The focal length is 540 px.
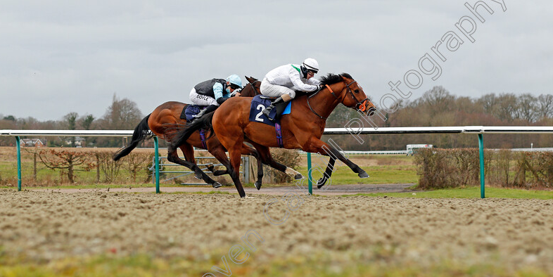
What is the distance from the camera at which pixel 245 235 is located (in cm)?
424

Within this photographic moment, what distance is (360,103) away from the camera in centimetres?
798

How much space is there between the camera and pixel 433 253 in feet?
11.5

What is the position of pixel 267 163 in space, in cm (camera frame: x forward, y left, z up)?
(917, 16, -43)

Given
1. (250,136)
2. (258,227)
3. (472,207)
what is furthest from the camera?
(250,136)

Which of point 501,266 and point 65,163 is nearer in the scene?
point 501,266

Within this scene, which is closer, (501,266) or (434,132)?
(501,266)

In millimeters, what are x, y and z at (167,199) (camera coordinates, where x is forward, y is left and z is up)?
(8043, 1629, -912)

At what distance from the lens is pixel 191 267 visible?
3.41m

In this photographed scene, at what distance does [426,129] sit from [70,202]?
6.65 m

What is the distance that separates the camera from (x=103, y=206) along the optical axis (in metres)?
6.25

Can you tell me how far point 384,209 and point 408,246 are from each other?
2.39m

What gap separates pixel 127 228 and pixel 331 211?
2.23 m

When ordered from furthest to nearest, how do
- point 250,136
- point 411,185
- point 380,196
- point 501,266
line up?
point 411,185 > point 380,196 > point 250,136 > point 501,266

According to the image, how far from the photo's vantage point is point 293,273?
3.21 metres

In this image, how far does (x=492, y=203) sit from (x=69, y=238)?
578 centimetres

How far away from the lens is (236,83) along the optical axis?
395 inches

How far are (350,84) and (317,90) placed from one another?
49 cm

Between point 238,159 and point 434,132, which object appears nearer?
point 238,159

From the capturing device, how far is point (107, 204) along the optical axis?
6.55 m

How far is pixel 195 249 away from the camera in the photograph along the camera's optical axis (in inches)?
149

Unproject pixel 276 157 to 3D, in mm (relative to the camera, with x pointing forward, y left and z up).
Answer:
(16153, -10, -560)

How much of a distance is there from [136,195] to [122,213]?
4516mm
